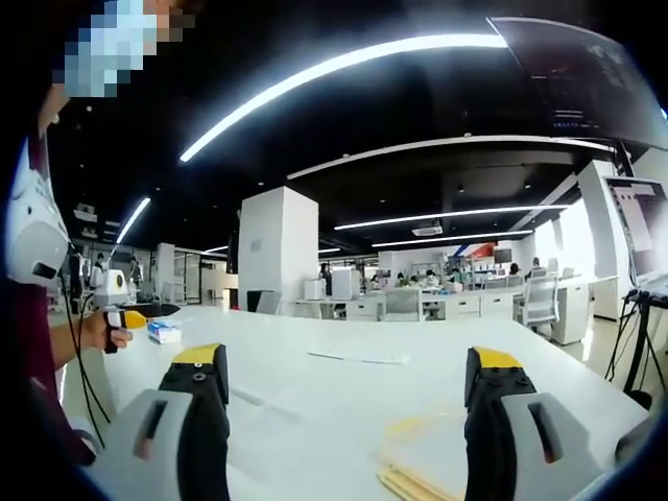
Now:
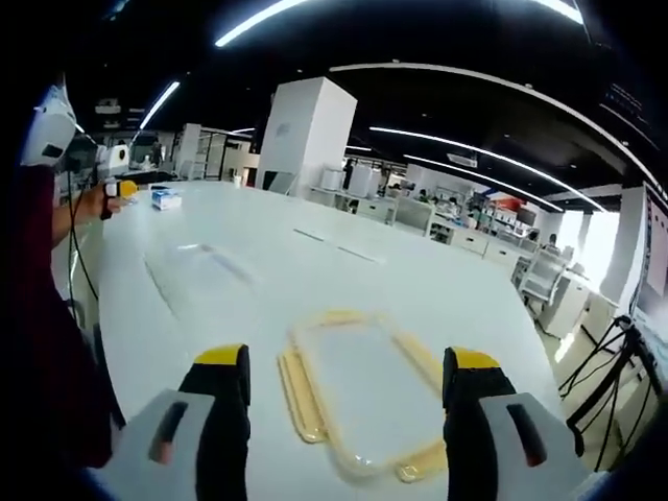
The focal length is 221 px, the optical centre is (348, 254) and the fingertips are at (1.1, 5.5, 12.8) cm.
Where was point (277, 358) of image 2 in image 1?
[380, 481]
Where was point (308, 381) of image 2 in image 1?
[424, 487]
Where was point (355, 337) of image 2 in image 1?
[433, 436]
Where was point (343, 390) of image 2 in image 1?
[454, 478]
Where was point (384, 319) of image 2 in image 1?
[446, 412]
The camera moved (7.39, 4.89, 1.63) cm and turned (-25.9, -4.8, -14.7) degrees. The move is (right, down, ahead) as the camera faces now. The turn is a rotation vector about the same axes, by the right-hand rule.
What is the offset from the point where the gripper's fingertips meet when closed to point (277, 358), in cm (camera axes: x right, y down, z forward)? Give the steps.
Same point in image 1: (380, 481)
Lens distortion: large, but it mostly cancels out here
Without the rotation = (380, 481) rotated by (25.9, 4.8, 14.7) degrees = (355, 337)
Disparity in x = 355 − 277 = 78 px
Pixels from centre = 355 − 348 = 7 px
Depth = (focal length × move right − pixels from centre × move ahead) / disparity = (221 × 7.39 − 7 × 1.63) / 78 = (1633.19 − 11.41) / 78 = 1621.78 / 78 = 20.8 cm
Right of the camera ≈ -7.6 cm
Down from the camera ≈ 11.0 cm
Offset = (right, down, depth) − fingertips = (-7.6, 11.0, 20.8) − (1.1, 5.5, 12.8) = (-8.7, 5.5, 8.0) cm
Would the fingertips close on that exact spot? no
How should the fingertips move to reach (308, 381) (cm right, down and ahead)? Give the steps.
Same point in image 1: (424, 487)
Lens distortion: too large to triangulate
Depth ≈ 19.1 cm
Right of the camera ≈ -4.0 cm
Down from the camera ≈ 12.6 cm
Offset = (right, down, depth) − fingertips = (-4.0, 12.6, 19.1) − (1.1, 5.5, 12.8) = (-5.1, 7.1, 6.3) cm
Would the fingertips close on that exact spot? no
